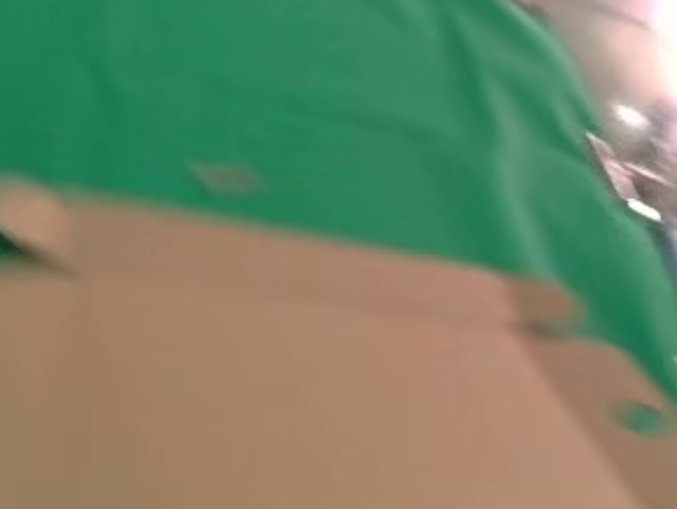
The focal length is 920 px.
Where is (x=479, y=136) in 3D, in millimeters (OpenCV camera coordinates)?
(100, -83, 635)

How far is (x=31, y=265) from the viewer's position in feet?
1.375

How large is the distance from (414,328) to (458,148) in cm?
19.5

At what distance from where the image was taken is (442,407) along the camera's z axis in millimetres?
400

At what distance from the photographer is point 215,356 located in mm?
389

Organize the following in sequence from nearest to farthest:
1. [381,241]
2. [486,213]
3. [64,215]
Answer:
[64,215] < [381,241] < [486,213]

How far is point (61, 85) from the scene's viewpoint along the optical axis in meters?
0.519

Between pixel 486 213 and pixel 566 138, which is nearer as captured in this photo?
pixel 486 213

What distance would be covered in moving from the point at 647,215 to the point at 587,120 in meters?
0.109

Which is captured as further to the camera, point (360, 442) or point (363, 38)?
point (363, 38)

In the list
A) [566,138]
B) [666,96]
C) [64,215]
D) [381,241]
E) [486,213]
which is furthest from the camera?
[666,96]

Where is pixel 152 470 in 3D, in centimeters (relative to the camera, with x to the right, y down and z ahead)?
(-6.1, 7.2, 31.6)

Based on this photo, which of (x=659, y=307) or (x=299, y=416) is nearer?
(x=299, y=416)

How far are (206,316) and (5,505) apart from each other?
144 millimetres

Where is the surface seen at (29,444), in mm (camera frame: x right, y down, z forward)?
(-100, 62, 314)

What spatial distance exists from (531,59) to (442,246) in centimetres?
28.4

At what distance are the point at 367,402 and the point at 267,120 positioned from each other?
0.235 meters

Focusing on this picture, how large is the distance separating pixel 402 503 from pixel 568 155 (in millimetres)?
395

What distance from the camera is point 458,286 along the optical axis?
50.9 centimetres

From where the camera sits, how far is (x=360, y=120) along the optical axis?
0.600m

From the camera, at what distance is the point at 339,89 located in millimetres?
616

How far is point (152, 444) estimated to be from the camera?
0.328 meters

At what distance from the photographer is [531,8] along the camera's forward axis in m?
0.824
